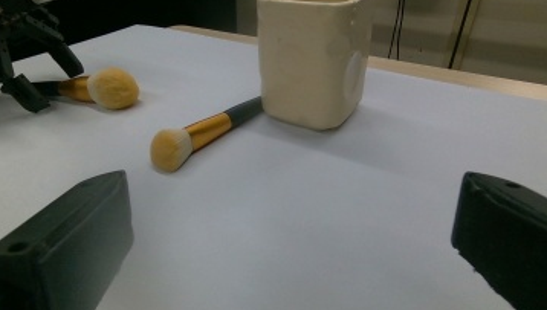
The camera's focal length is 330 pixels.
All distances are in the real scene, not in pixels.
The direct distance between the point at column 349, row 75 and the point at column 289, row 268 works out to 165 millimeters.
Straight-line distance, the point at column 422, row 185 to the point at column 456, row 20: 1301 millimeters.
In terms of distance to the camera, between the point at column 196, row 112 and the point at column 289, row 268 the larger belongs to the point at column 196, row 112.
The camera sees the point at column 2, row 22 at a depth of 316 millimeters.
